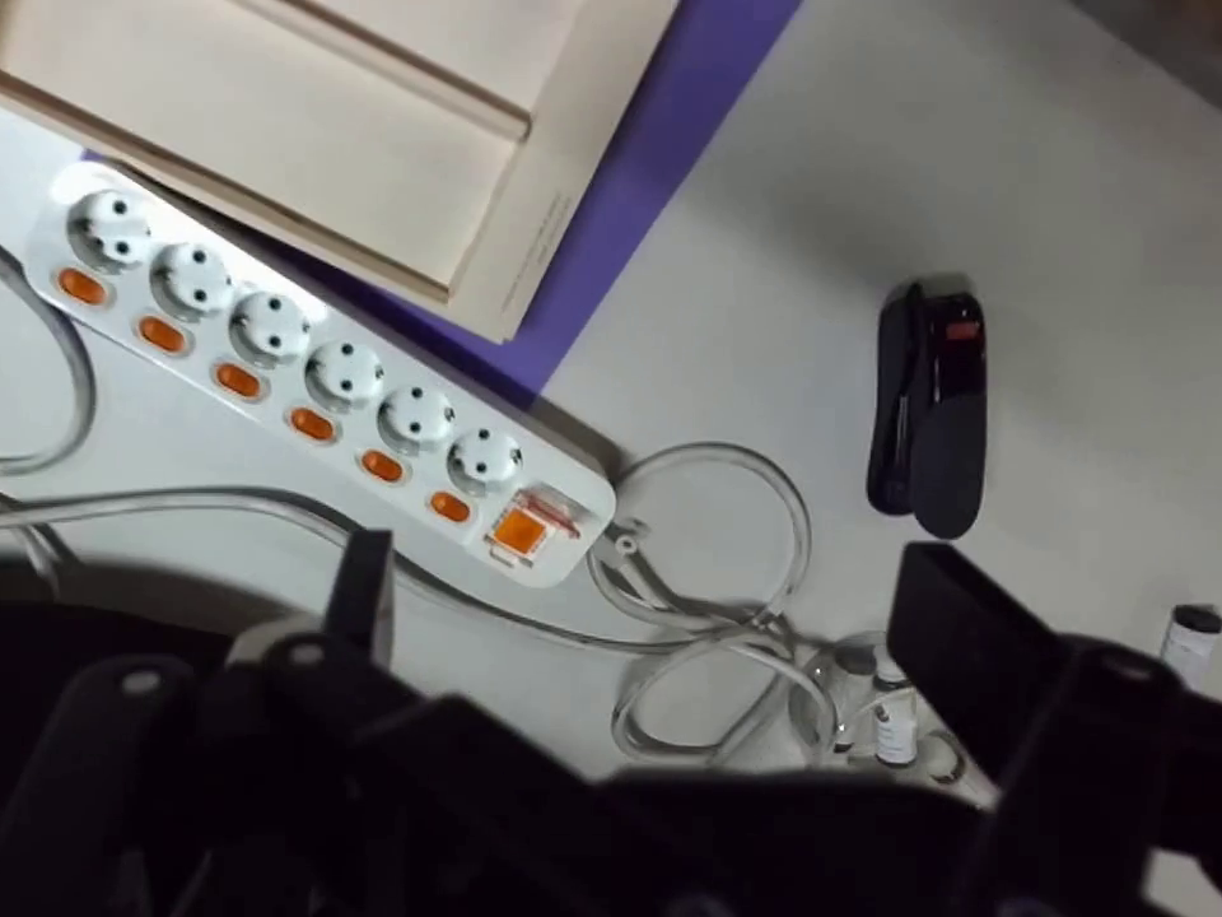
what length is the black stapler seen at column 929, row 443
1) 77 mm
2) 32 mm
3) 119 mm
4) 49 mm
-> 3)
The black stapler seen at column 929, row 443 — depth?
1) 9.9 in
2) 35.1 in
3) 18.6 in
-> 3)
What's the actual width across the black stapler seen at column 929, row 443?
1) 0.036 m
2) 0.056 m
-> 2)
